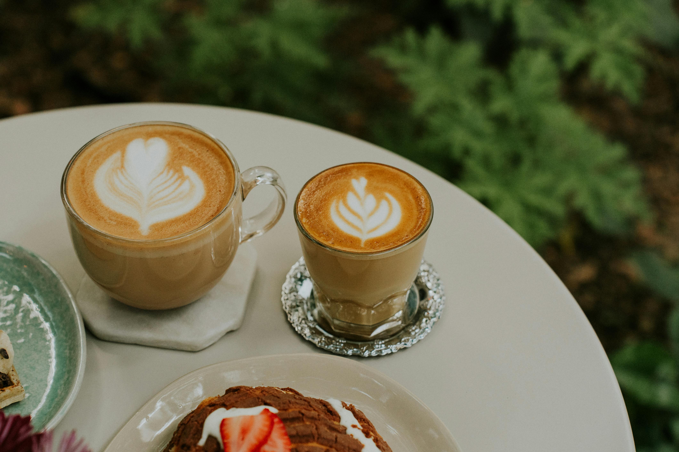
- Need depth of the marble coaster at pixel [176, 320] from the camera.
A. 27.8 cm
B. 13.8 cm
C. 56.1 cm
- C
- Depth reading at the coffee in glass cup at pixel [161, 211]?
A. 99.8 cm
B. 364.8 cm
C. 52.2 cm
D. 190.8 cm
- C
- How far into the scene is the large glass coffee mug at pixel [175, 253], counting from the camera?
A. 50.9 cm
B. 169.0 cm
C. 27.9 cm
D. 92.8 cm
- A
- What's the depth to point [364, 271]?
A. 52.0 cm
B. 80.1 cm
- A
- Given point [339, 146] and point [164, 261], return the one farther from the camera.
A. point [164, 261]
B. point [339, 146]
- B
